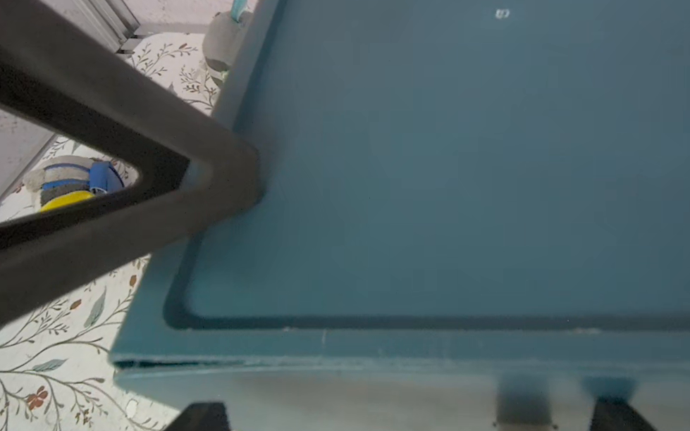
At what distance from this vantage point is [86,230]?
95 mm

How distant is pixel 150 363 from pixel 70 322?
1.232ft

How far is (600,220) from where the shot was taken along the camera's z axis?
98 mm

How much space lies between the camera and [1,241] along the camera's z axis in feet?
0.294

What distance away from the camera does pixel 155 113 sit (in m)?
0.101

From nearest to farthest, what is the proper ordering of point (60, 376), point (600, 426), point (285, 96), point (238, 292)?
point (600, 426), point (238, 292), point (285, 96), point (60, 376)

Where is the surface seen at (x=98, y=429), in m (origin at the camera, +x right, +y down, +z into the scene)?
(-0.170, 0.138, 0.379)

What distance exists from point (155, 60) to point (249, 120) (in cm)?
54.0

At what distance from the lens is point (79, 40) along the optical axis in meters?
0.089

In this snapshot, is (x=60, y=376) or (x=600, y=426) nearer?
(x=600, y=426)

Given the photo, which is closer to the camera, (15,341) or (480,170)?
(480,170)

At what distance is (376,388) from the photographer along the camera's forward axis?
0.344 feet

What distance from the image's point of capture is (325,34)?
16.0 cm

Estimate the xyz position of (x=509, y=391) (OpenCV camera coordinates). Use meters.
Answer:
(0.034, 0.033, 0.097)

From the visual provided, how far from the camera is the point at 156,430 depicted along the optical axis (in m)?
0.364

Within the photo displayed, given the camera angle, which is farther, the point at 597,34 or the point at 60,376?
the point at 60,376

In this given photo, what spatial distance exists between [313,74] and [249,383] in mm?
87

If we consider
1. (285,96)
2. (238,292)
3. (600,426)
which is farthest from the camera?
(285,96)

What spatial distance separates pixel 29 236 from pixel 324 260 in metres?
0.056

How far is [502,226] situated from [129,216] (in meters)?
0.078

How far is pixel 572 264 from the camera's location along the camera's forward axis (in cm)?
9.5

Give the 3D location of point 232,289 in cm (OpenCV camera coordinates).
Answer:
(-2.5, 1.6, 11.8)

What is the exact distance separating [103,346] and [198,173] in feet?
1.152
